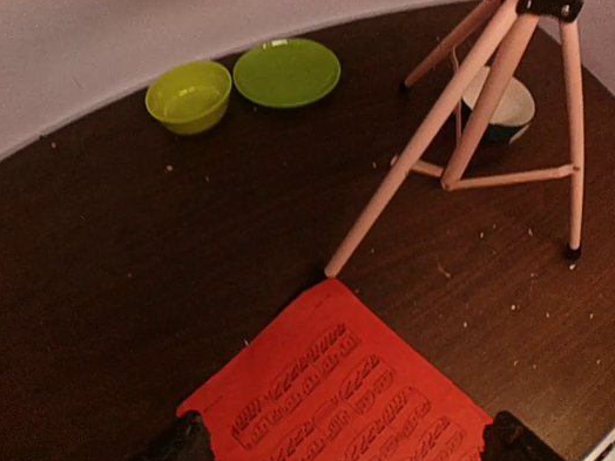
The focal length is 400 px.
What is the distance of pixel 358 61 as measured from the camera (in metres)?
0.560

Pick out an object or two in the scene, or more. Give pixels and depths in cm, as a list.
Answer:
- red page (351, 409): 33.9 cm

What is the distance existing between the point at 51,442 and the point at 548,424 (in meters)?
0.519

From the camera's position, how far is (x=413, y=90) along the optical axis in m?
0.528

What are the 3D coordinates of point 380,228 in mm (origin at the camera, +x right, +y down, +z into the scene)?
(80, -3, 427)

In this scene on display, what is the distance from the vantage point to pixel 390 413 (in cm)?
33.6

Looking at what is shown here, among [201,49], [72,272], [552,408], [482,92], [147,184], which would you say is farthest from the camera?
[201,49]

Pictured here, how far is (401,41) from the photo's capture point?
58.8cm

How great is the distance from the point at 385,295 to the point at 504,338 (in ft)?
0.442

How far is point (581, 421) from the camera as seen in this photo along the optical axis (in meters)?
0.314

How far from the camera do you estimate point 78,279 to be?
15.90 inches

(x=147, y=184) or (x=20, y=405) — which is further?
(x=147, y=184)

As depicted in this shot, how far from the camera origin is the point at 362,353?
1.193 feet

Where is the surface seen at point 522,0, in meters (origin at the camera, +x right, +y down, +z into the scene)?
(0.132, -0.147, 0.194)

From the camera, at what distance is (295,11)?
1.918ft

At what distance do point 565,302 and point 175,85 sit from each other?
0.561 m

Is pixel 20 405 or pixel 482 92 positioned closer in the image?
pixel 482 92

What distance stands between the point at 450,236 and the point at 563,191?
19.3cm
